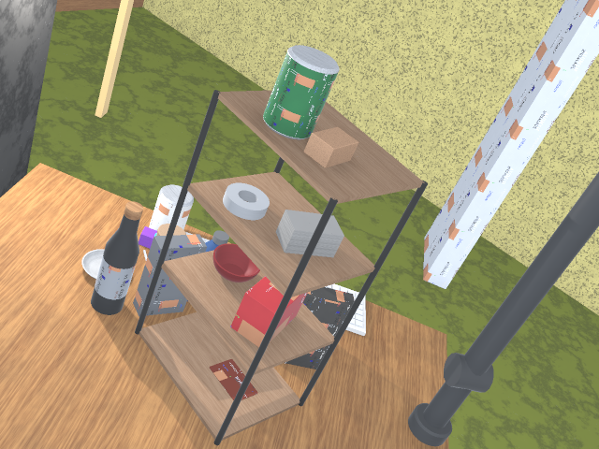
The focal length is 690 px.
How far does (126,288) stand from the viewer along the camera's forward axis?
4.095ft

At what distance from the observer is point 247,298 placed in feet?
3.489

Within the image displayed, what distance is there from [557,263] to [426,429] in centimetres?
41.5

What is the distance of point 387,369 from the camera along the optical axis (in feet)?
4.686

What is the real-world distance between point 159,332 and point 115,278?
13.5 cm

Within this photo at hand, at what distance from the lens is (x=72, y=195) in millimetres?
1503

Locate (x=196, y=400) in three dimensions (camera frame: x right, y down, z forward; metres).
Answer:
(-0.176, 0.301, 1.171)

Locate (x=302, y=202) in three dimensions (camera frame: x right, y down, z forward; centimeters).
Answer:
(0.5, -3.7, 116.3)

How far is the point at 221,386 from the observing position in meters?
1.217

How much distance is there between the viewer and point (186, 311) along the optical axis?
1.346 meters

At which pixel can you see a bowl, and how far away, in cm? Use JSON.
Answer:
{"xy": [234, 264], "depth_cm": 122.8}

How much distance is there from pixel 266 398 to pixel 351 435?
0.169 m

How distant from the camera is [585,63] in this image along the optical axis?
8.622ft

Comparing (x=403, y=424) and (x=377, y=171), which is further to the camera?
(x=403, y=424)

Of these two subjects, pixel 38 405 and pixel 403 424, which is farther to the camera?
pixel 403 424

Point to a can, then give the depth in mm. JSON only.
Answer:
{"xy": [300, 92], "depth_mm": 913}

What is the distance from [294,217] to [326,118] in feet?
0.529

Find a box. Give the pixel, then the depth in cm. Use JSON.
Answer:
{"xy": [263, 311], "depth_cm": 105.8}

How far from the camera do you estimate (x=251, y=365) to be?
3.363 feet

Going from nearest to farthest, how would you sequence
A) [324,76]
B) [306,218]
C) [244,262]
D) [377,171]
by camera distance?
[324,76], [377,171], [306,218], [244,262]
